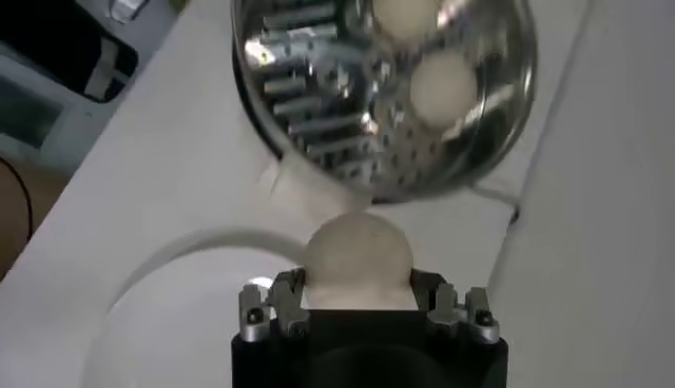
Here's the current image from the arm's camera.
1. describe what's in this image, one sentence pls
A black gripper holds a pale, round, bun-like item over a white table, with a white plate at lower left and a shiny perforated metal pan holding two similar round items at the top.
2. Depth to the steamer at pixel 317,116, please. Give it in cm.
It's roughly 35.3 cm from the lens.
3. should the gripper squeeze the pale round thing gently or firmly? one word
Gently
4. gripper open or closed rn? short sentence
It's partly open, with its fingers closed around a pale round item.
